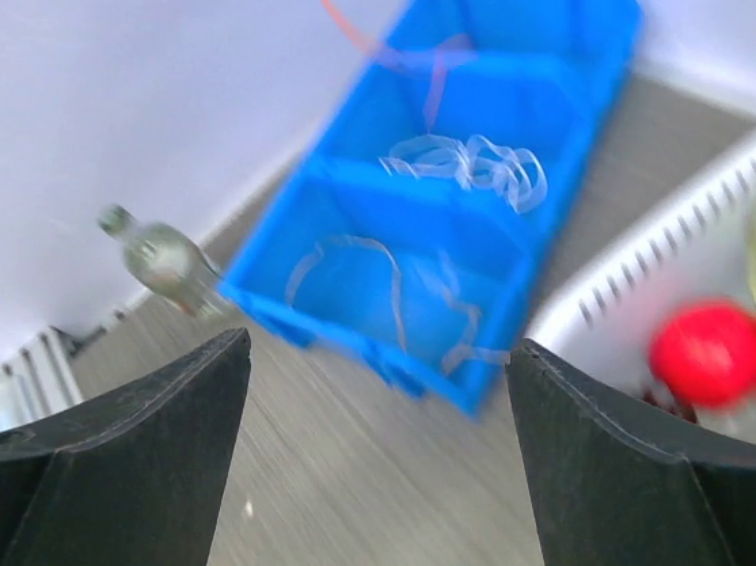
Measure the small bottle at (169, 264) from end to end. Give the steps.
Actual span: about 17.5 cm
Opposite edges: (103, 211), (230, 313)
Span in the image = sqrt((230 - 103)^2 + (313 - 211)^2) = 163 px
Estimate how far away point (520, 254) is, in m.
0.447
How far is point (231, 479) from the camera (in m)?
0.501
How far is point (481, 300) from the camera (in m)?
0.503
